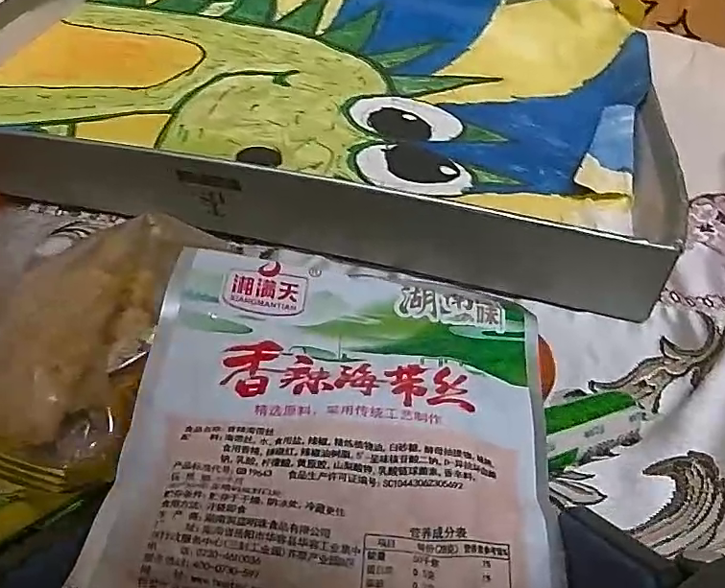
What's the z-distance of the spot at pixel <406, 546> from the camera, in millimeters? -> 127
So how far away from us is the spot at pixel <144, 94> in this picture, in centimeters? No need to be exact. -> 34
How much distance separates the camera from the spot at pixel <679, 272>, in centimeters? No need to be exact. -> 28
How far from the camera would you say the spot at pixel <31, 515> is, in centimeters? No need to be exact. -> 14
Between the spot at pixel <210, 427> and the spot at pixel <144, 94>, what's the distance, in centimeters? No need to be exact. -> 25
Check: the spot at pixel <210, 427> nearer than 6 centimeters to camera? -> nope
